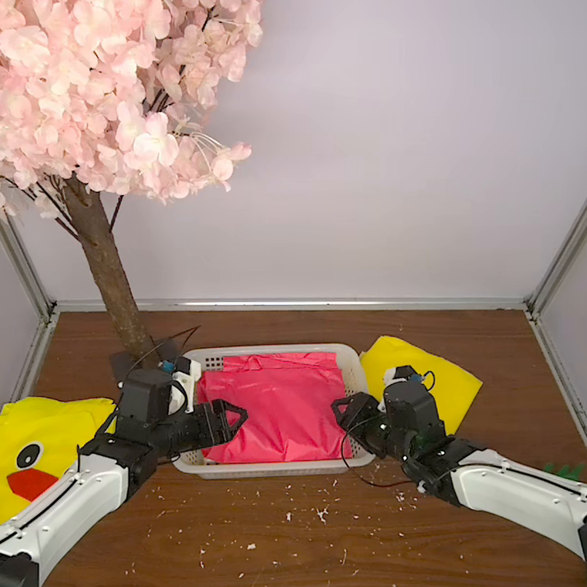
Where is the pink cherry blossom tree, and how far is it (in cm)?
(93, 82), 51.2 cm
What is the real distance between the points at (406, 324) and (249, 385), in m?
0.450
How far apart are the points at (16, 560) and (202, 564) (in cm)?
46.3
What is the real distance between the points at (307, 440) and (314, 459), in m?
0.033
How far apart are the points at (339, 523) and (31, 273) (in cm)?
85.4
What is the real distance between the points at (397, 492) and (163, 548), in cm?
42.4
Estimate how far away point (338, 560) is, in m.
0.863
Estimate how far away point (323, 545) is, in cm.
87.8
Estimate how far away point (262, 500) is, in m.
0.929
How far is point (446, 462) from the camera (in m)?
0.651
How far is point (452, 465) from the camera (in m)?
0.641
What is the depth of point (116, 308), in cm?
93.9
